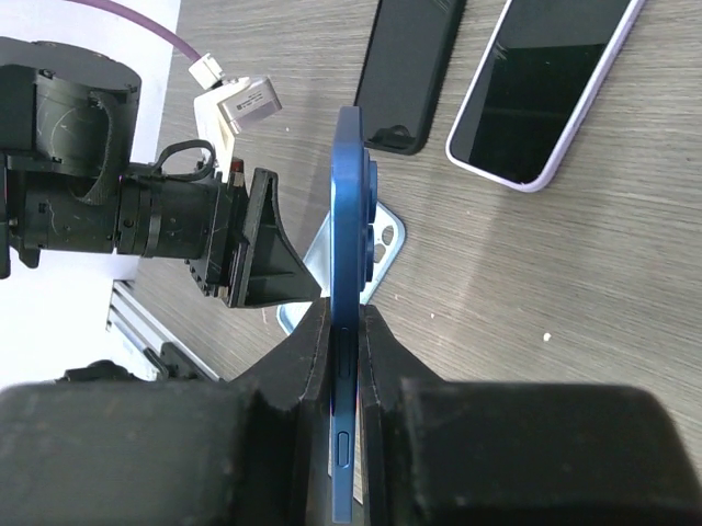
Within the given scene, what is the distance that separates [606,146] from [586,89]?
1.33 inches

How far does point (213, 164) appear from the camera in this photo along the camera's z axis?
0.982ft

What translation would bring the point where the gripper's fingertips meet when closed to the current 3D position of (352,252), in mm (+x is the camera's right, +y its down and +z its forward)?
(3, -20, -44)

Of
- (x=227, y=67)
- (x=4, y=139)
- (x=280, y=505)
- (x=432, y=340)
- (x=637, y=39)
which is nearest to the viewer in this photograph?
(x=280, y=505)

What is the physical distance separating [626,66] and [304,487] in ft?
0.895

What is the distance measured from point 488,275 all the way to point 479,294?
0.046 feet

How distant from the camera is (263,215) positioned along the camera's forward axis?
0.297m

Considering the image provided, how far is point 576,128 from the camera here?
24.6 centimetres

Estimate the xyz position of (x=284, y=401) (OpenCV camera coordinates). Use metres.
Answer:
(-0.010, 0.021, 0.065)

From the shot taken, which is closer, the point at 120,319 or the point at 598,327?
the point at 598,327

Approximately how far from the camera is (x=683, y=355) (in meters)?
0.216

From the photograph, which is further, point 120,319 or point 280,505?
point 120,319

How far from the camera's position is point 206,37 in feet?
1.754

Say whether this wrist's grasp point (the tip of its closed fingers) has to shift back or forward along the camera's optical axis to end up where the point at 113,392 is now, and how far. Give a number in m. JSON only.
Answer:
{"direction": "back", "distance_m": 0.116}

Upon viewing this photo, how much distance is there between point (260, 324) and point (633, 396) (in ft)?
1.424

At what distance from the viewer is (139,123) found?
0.647 metres

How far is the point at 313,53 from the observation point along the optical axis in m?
0.405

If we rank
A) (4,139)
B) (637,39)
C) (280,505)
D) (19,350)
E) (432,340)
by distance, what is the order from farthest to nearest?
1. (19,350)
2. (432,340)
3. (637,39)
4. (4,139)
5. (280,505)

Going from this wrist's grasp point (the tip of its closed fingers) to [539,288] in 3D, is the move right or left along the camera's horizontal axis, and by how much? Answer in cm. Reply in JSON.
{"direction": "right", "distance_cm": 11.8}

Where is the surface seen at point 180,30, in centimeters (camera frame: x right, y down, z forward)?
(-23.6, -31.8, 58.2)

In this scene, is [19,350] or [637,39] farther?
[19,350]

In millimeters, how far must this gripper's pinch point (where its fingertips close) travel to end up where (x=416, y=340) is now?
183

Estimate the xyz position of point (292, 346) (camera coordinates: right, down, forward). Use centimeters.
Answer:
(-1.4, 2.0, 10.0)

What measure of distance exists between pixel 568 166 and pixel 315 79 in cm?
24.8

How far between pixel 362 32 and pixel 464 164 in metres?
0.167

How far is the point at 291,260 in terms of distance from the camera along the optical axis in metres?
0.331

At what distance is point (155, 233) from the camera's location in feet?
0.899
